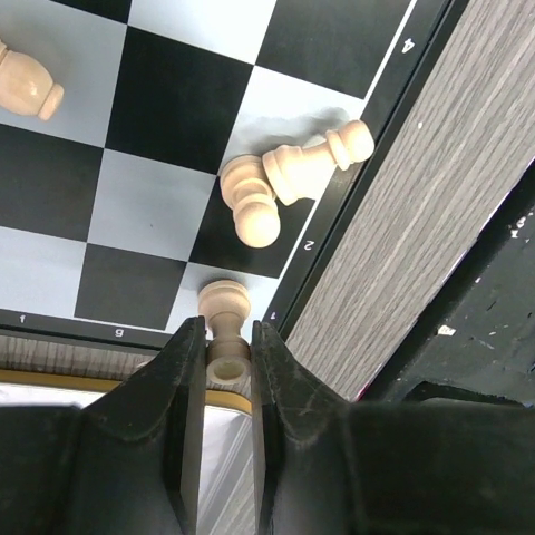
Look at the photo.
<question>Is the board seen at column 6, row 222 less than 2 inches away from the gripper tips or not? Answer yes or no.</question>
<answer>no</answer>
<question>Where along the depth axis is the light tan pawn seen at column 222, row 298, counting from the camera? (in inches) A rough figure will do.</question>
<answer>6 inches</answer>
